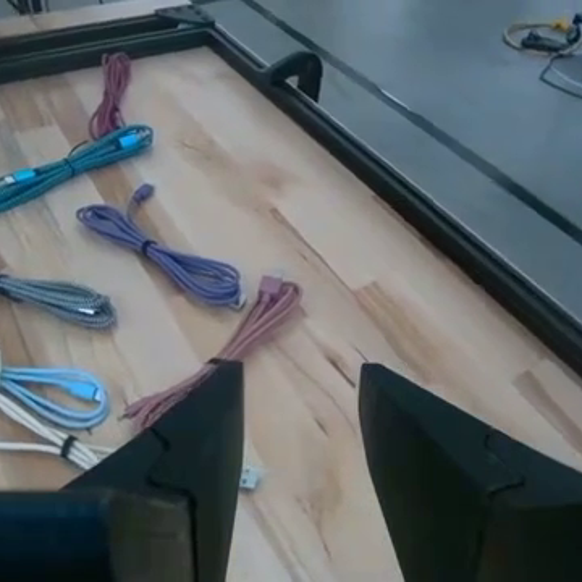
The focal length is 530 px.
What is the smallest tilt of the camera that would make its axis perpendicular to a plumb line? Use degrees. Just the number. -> 47
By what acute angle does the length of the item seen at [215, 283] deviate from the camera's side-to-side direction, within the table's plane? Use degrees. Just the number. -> 36
